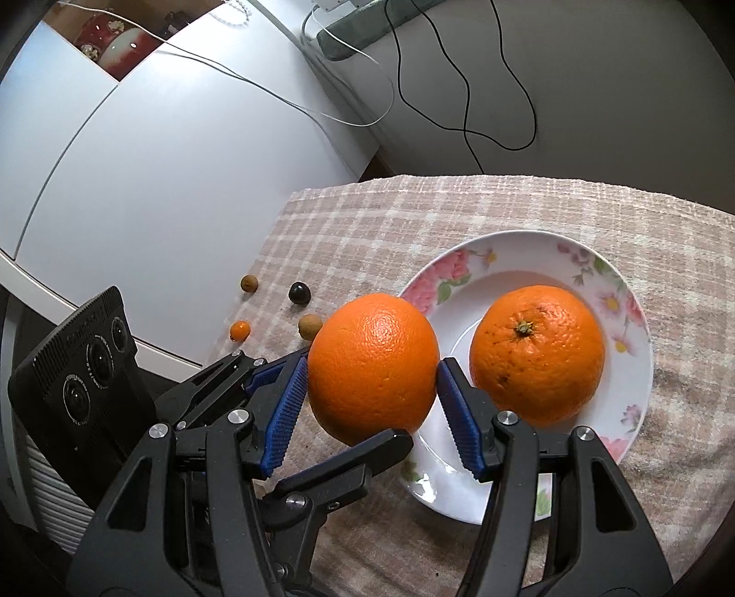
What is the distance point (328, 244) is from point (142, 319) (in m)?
0.323

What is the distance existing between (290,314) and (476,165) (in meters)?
0.483

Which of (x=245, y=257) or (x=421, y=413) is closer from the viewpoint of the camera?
(x=421, y=413)

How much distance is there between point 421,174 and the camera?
658mm

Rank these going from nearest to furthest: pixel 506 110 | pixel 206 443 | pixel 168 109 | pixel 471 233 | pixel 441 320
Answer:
pixel 206 443 → pixel 441 320 → pixel 471 233 → pixel 168 109 → pixel 506 110

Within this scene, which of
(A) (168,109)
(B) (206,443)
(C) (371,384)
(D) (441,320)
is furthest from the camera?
(A) (168,109)

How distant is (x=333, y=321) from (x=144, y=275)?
38.7cm

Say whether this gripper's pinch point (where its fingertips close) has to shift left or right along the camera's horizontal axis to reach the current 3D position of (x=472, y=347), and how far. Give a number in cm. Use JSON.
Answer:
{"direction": "right", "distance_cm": 5.2}

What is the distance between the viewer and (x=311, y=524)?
0.227ft

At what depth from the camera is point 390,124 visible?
1.781ft

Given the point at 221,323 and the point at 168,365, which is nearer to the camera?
the point at 168,365

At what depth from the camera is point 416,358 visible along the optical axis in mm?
113

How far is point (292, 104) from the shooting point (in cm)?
45.3

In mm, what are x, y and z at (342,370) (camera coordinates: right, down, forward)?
(-11, 32, 110)

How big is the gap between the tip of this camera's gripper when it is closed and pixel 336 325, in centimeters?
2.7

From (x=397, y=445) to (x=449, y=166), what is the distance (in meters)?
0.614

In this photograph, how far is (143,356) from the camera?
334 mm

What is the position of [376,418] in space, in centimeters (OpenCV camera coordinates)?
(0.3, 5.2, 10.6)

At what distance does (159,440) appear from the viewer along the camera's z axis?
0.057m

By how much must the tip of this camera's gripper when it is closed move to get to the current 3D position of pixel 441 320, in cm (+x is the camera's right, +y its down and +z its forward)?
(4.9, -1.5, 6.3)

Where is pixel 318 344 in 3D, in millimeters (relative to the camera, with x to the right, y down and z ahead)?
(-23, 24, 124)

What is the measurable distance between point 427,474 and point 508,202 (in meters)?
0.220

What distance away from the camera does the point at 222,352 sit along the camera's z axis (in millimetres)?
376

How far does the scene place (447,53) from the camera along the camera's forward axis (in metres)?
0.319

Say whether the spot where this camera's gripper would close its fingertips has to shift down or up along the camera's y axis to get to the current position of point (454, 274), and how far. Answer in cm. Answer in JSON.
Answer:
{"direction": "up", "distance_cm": 4.7}

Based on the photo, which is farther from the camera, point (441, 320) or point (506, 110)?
point (506, 110)

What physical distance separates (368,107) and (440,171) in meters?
0.222
